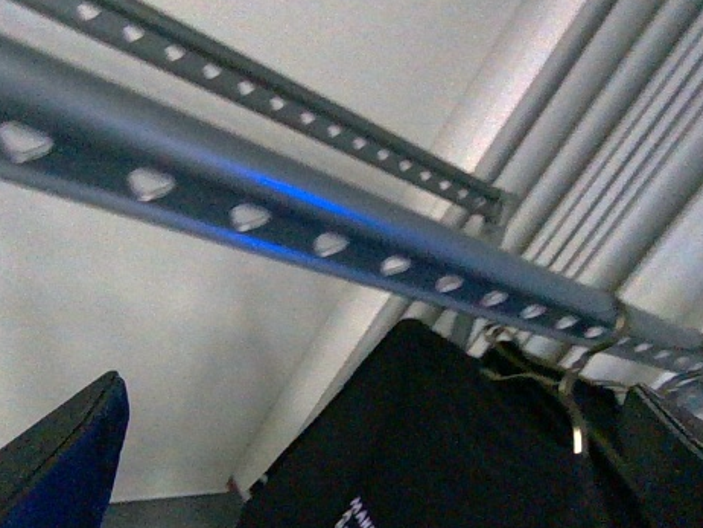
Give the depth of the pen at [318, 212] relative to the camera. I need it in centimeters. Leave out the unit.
Not in view.
